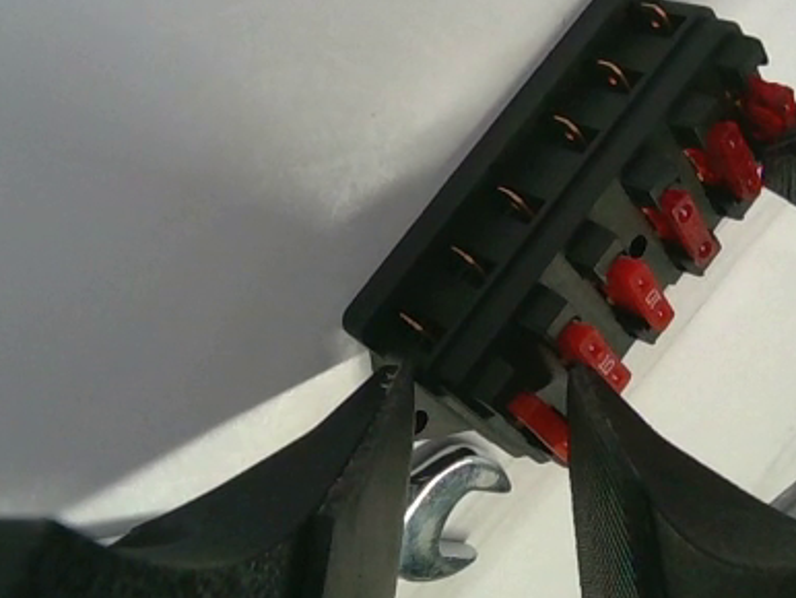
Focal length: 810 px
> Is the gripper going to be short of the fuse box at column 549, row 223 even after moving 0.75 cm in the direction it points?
Yes.
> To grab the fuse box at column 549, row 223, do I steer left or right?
For the fuse box at column 549, row 223, it's right.
